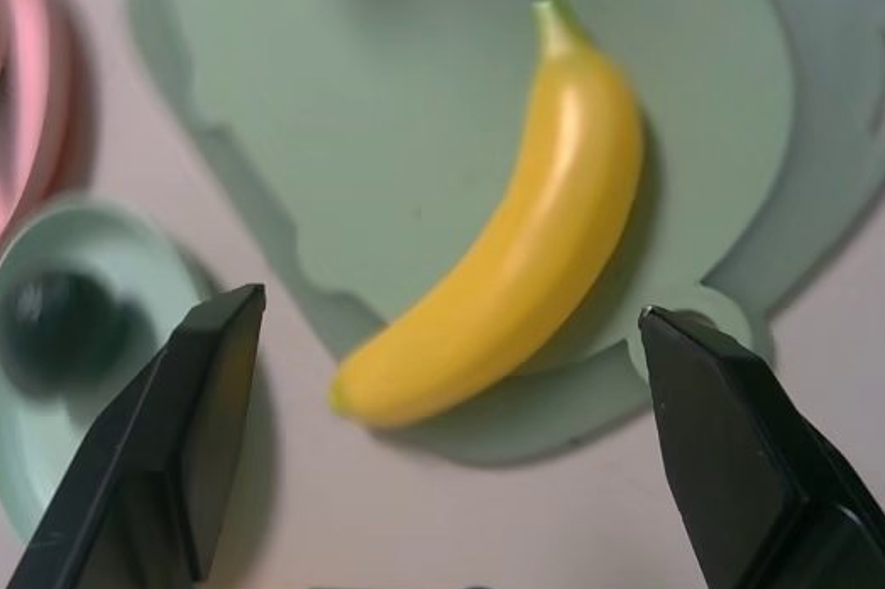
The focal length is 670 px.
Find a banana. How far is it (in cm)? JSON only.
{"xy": [542, 247], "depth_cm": 18.4}
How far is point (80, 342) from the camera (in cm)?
29.8
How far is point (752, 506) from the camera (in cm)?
8.5
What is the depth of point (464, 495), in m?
0.24
